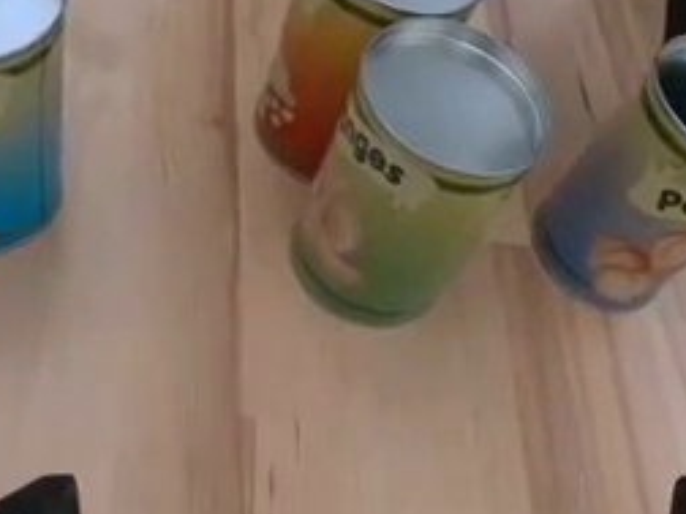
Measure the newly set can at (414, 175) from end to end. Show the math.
Actual size ≈ 11.4 cm
Edges: (344, 317), (484, 37)
Apparent size = √((484 − 344)² + (317 − 37)²) = 313 px
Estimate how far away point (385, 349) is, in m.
0.354
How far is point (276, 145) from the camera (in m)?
0.379
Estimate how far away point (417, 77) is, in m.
0.293
